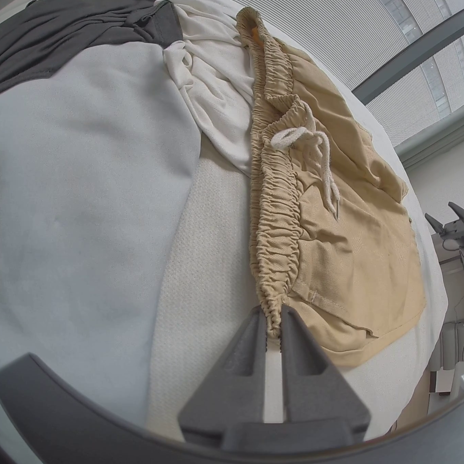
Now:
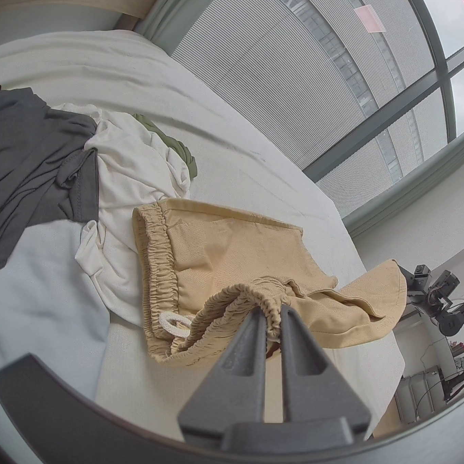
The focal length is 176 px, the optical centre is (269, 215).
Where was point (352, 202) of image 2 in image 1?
[399, 133]
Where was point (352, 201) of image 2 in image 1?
[398, 132]
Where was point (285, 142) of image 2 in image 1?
[325, 67]
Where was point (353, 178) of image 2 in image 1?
[399, 108]
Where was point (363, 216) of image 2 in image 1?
[411, 149]
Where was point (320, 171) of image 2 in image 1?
[364, 98]
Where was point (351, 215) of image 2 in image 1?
[396, 150]
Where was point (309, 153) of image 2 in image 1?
[351, 79]
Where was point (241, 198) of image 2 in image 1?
hidden
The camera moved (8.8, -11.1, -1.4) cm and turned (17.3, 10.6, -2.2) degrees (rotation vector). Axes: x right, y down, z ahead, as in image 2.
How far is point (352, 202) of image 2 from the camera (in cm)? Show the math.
Match in image 1: (399, 133)
Lens distortion: too large to triangulate
Depth by eye ≈ 173.1 cm
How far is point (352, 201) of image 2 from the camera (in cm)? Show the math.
Match in image 1: (398, 132)
Lens distortion: too large to triangulate
Depth by eye ≈ 171.5 cm
